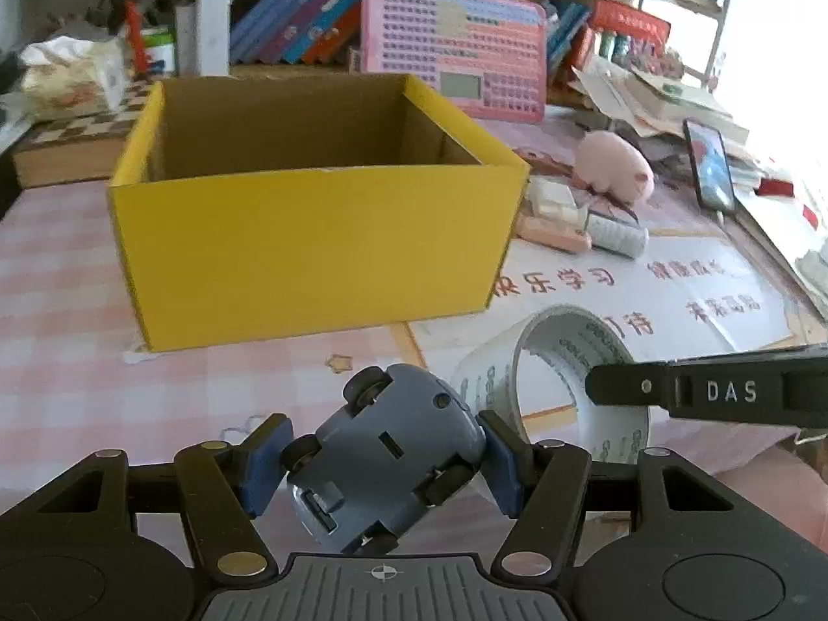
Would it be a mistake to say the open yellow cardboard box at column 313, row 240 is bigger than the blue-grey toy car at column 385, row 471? no
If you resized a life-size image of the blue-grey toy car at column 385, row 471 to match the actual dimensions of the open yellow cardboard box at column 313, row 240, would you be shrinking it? no
